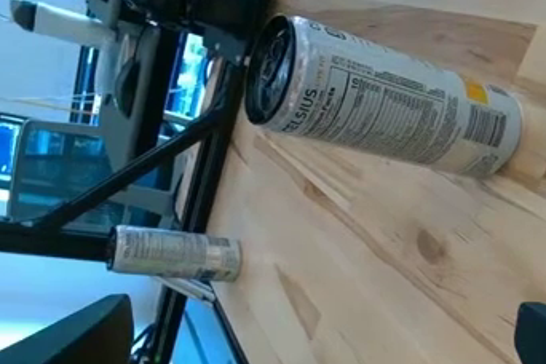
Question: How long does the grey can at pixel 344,93 measure from end to end, in m?
Answer: Probably 0.16 m.

Question: Determine the physical width of the grey can at pixel 344,93. (Unit: m)
Answer: I'd say 0.05 m.

Question: How far away does the grey can at pixel 344,93 sit from the point where this was shot, in m?
Answer: Maybe 0.25 m.

